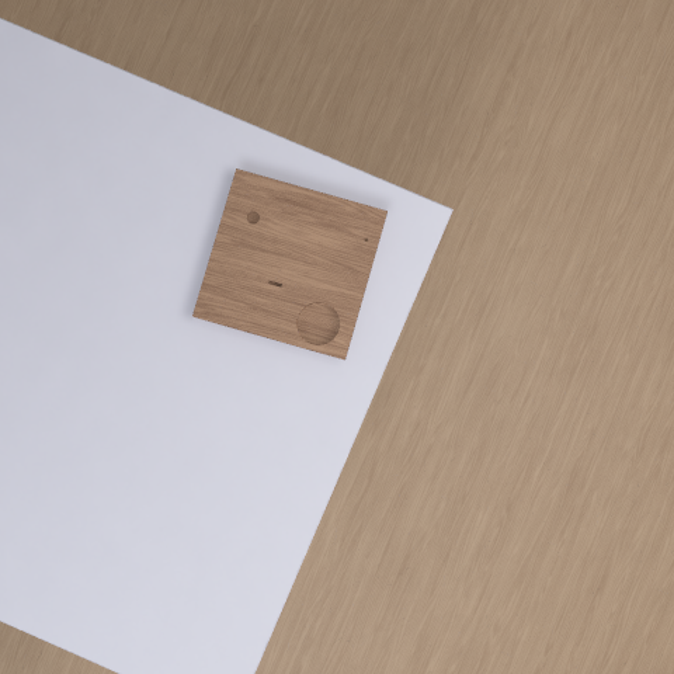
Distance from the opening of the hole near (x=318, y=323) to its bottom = 0.4 inches
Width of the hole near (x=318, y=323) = 2.2 inches
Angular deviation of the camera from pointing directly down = 4 degrees
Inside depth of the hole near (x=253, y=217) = 0.4 inches
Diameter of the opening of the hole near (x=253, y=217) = 0.6 inches
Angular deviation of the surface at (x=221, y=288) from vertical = 90 degrees
